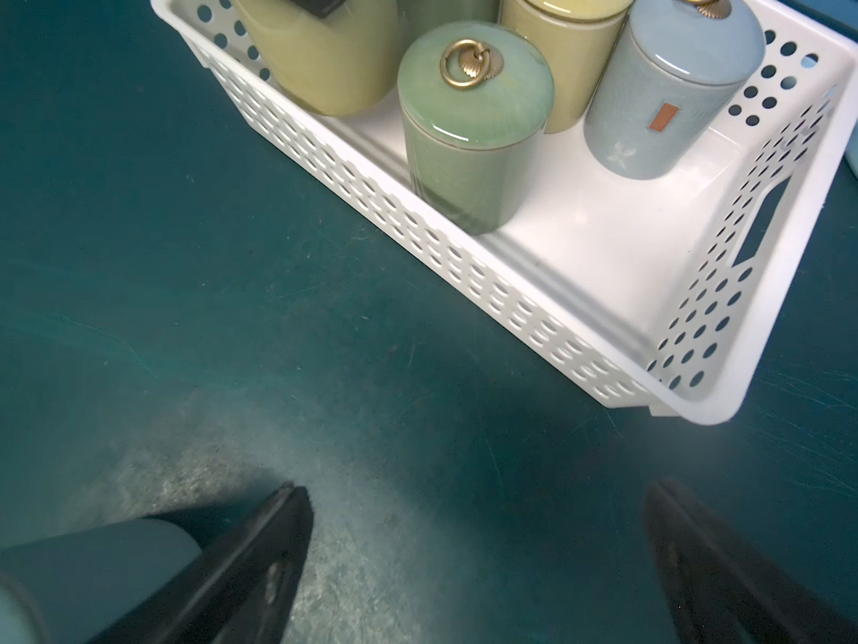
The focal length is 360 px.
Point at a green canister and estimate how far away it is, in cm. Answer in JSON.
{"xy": [476, 79], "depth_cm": 17.3}
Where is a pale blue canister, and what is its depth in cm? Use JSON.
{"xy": [687, 57], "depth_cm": 20.2}
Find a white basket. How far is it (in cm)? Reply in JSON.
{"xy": [612, 276], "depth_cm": 25.8}
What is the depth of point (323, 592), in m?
0.184
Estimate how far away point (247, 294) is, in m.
0.229
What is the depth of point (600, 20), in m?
0.212
